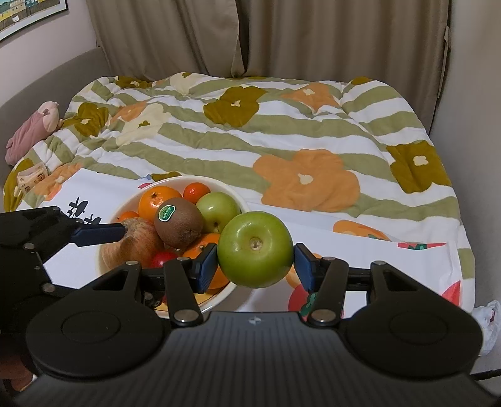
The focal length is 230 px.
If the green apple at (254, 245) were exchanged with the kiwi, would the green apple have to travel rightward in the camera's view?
No.
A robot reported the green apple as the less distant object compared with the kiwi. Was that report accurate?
Yes.
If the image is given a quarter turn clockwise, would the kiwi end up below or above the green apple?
Above.
